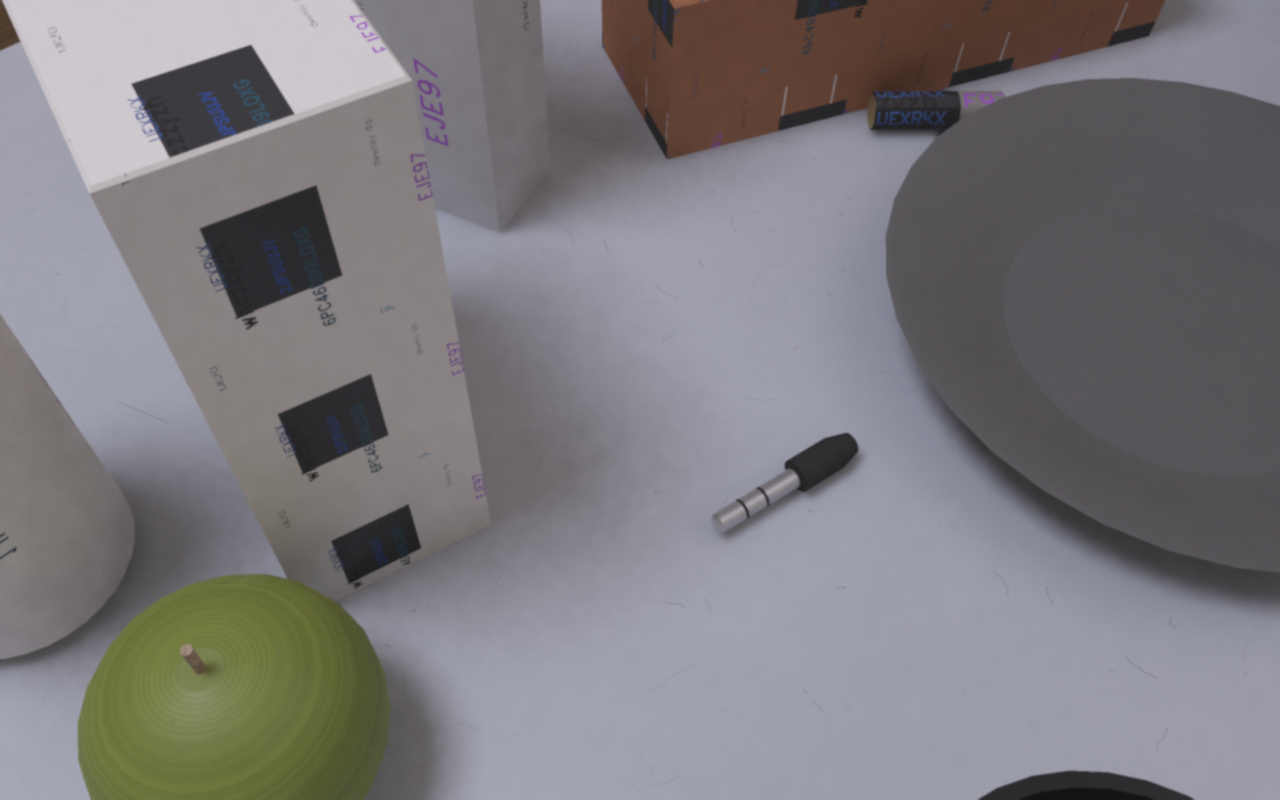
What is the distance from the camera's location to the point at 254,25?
0.213 m

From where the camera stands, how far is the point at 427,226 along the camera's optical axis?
0.235 m

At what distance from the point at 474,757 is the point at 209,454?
12.9 centimetres

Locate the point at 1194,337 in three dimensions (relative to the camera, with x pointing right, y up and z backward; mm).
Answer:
(184, 21, -381)

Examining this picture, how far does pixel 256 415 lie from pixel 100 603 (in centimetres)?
10.6

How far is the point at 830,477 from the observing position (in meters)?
0.352

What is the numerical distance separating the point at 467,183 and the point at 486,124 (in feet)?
0.106

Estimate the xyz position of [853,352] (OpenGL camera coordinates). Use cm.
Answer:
(7.1, 1.6, -38.0)

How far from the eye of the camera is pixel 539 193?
0.420 metres

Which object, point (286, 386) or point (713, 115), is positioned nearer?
point (286, 386)

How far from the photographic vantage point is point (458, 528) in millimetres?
331

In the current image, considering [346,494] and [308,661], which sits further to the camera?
[346,494]

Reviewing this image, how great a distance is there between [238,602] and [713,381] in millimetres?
169

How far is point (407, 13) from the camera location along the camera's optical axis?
13.59 inches

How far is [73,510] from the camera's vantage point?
29.2 cm

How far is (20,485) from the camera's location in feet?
0.885

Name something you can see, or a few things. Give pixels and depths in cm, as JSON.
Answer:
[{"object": "battery", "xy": [924, 108], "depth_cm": 43.2}]

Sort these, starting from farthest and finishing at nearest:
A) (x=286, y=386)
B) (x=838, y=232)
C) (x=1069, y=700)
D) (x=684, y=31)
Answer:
(x=838, y=232)
(x=684, y=31)
(x=1069, y=700)
(x=286, y=386)
